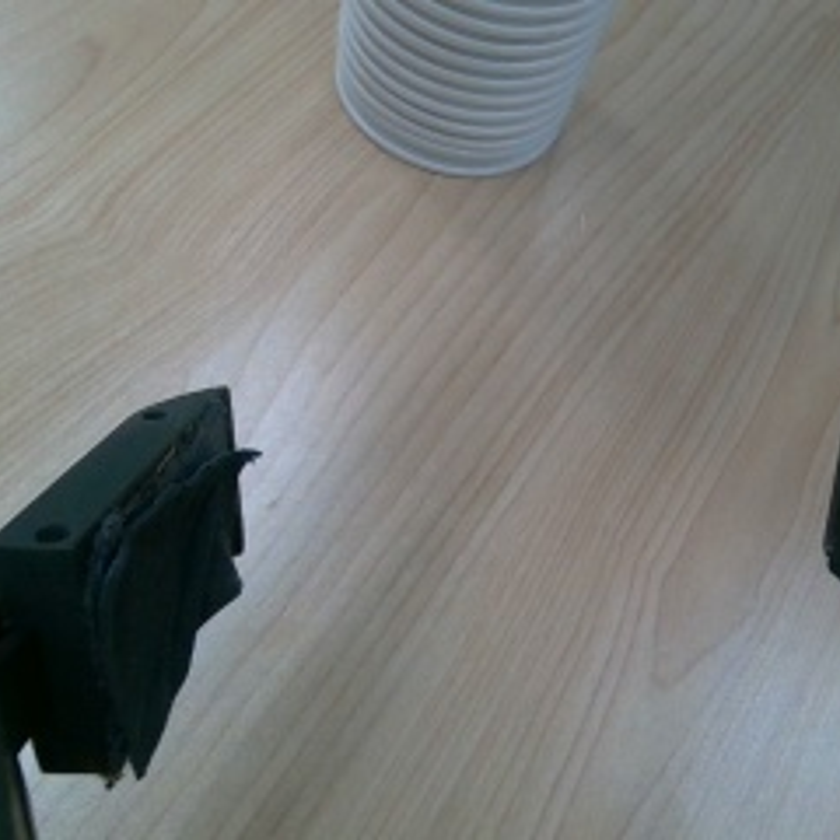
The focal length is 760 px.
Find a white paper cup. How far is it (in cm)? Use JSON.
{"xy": [460, 71], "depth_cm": 18.9}
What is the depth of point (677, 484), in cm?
19.2
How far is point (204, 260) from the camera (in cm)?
19.2
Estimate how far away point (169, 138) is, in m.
0.206
